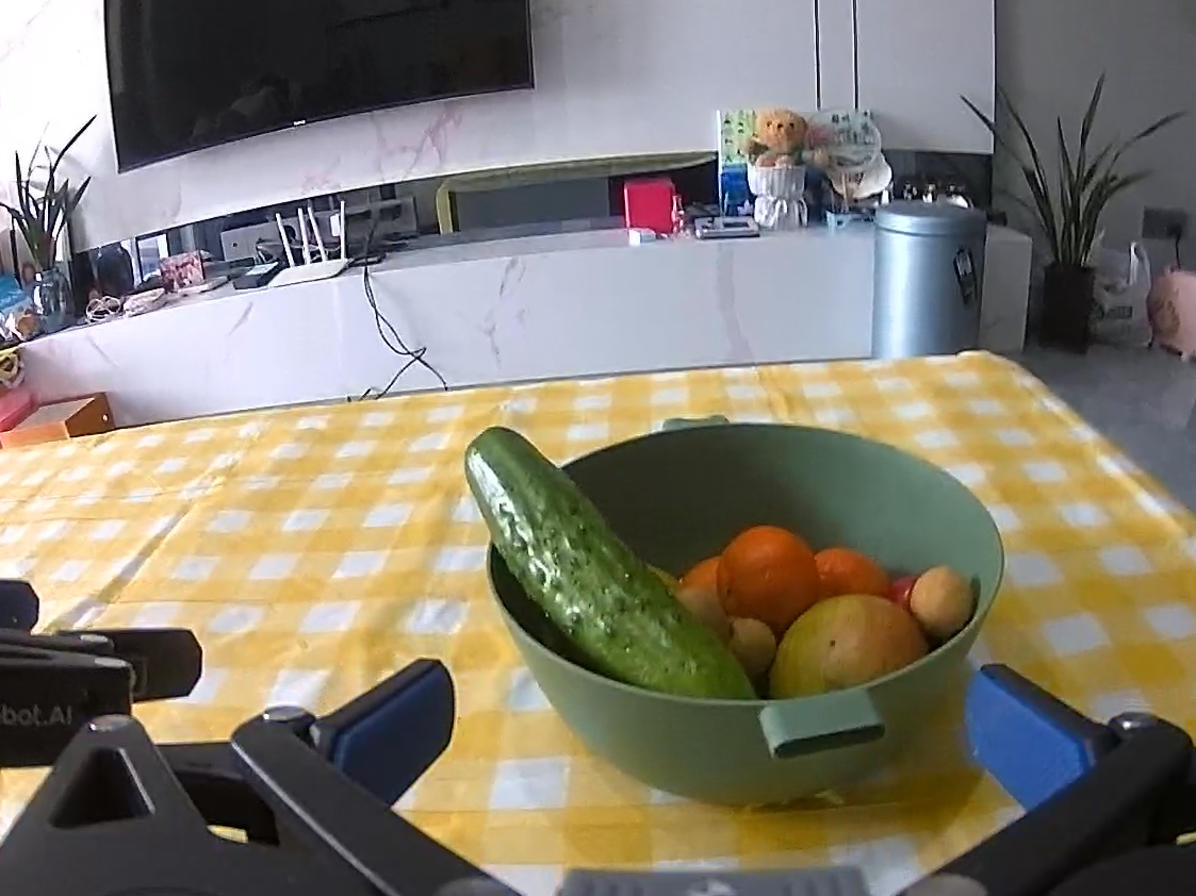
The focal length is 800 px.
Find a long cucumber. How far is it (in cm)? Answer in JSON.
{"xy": [599, 587], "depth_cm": 25.9}
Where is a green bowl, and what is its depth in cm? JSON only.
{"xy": [897, 529], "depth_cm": 36.3}
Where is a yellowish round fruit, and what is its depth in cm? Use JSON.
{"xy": [849, 643], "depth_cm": 27.7}
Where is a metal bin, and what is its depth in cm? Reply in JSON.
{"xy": [929, 279], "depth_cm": 161.5}
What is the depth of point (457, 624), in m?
0.388
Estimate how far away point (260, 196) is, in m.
1.837
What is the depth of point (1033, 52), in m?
1.855
